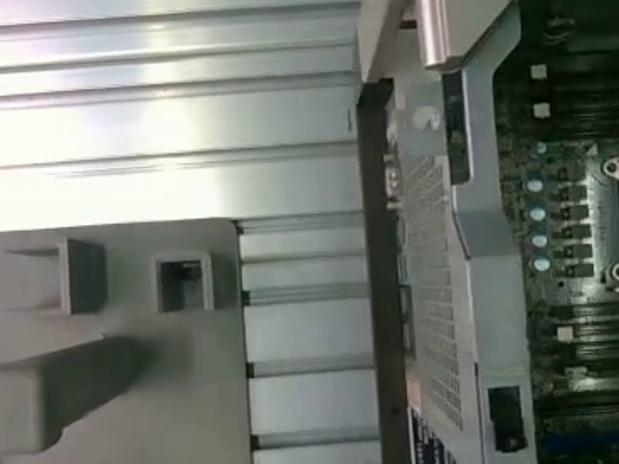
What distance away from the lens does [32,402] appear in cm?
22.1

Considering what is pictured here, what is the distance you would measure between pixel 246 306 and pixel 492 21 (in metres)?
0.212

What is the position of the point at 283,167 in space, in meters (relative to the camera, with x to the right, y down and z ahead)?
(-0.014, -0.036, 0.372)

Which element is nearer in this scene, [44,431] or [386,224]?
[44,431]

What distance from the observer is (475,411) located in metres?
0.203

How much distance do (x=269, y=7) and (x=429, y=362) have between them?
22.0 cm

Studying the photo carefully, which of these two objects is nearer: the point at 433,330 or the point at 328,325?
the point at 433,330

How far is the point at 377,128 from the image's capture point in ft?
1.160

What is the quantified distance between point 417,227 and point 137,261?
0.530ft

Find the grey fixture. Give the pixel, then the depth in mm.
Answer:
[207,394], 358 mm

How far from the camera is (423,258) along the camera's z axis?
0.277 metres

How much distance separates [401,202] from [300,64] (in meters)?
0.106

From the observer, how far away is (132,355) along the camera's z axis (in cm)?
35.9

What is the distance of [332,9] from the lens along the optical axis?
14.88 inches

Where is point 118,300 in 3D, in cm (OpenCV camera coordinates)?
(-10.3, 3.7, 36.1)

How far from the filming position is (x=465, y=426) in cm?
21.8

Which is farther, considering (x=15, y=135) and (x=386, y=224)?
(x=15, y=135)

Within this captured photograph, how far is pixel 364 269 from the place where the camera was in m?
0.368
